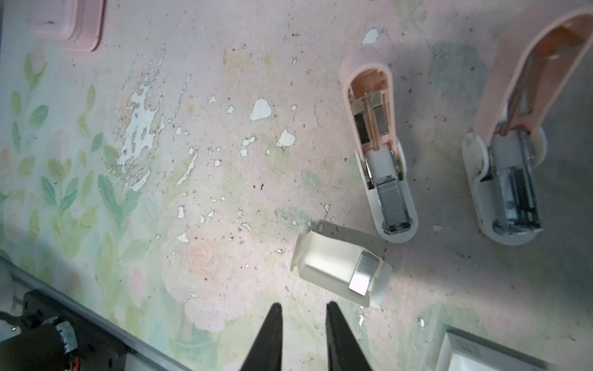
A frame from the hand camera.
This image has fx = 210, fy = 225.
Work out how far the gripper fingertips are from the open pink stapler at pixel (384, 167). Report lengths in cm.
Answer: 9.5 centimetres
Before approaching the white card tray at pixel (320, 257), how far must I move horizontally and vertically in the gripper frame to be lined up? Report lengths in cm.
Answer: 1.7 centimetres to the right / 3.0 centimetres down
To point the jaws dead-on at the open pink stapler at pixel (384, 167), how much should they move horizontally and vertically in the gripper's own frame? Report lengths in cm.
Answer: 5.6 centimetres to the right / 4.1 centimetres up
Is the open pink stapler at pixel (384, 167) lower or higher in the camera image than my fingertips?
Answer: higher
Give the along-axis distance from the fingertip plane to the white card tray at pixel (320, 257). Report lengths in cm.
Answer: 6.7 centimetres
